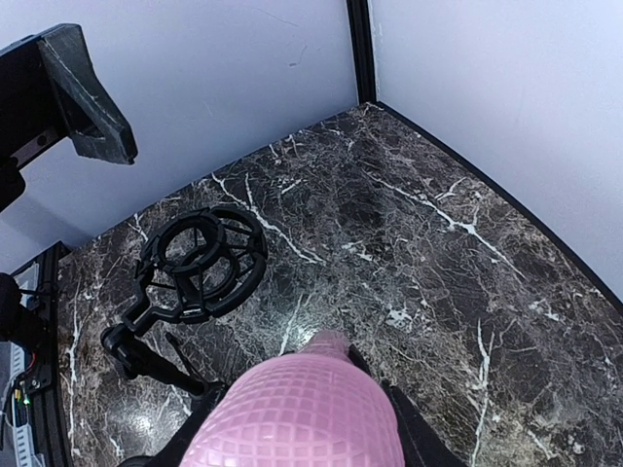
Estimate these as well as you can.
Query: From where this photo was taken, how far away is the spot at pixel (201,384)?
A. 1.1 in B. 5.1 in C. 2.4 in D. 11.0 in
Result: D
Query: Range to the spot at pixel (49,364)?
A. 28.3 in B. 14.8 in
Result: B
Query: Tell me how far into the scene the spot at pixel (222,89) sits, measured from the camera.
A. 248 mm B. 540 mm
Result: B
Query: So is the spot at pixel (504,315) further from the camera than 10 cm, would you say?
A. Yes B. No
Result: A
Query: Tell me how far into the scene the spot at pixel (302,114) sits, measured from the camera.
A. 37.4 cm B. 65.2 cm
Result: B
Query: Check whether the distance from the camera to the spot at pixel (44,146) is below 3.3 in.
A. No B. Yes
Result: A
